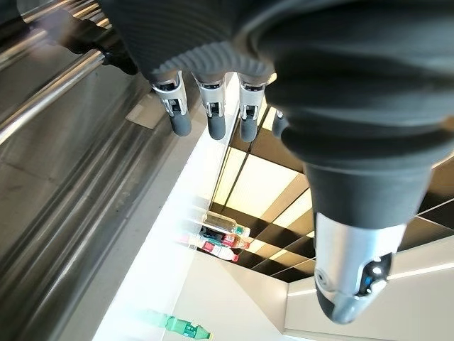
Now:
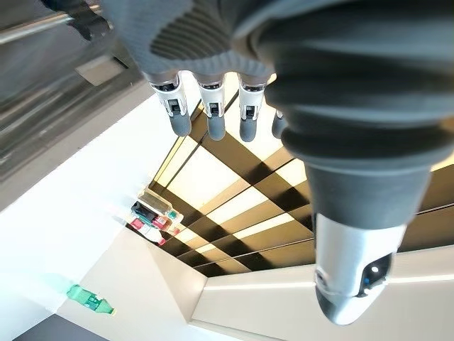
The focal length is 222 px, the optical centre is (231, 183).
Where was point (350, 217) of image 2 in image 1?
on the gripper
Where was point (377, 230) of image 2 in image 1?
on the gripper
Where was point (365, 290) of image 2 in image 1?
on the gripper
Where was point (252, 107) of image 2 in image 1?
on the gripper
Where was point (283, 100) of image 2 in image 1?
on the gripper
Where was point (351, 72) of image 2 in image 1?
on the gripper
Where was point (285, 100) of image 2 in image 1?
on the gripper
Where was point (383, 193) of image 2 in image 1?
on the gripper
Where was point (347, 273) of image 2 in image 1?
on the gripper
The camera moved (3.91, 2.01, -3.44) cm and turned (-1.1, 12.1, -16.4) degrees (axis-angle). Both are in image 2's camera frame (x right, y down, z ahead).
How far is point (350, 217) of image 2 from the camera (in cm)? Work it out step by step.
Same point in image 1: it moves with the camera, so can't triangulate
Depth by eye ≈ 7.0 cm
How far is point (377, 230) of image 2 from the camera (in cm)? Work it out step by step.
Same point in image 1: it moves with the camera, so can't triangulate
Depth by eye ≈ 7.0 cm
